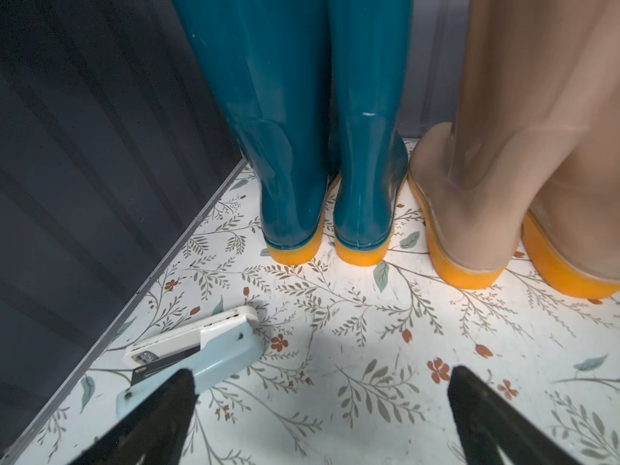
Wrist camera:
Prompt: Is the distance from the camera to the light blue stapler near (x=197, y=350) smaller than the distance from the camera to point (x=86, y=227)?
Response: Yes

